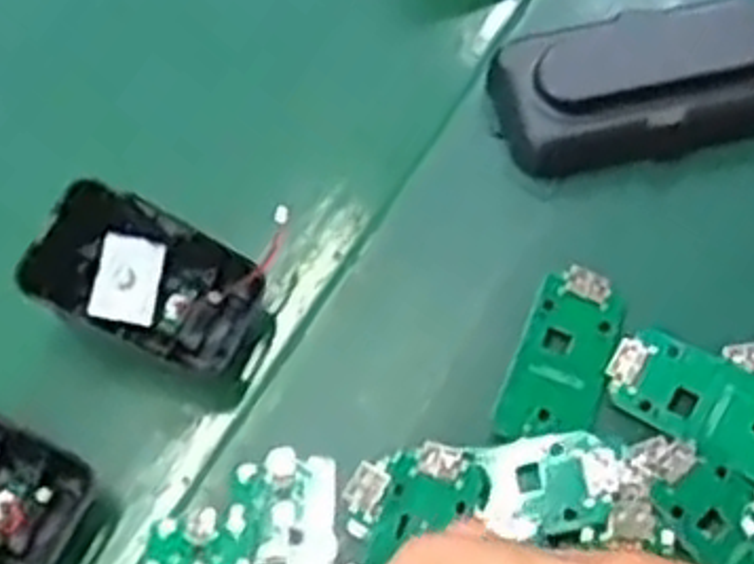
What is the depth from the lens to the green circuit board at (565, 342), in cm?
42.2
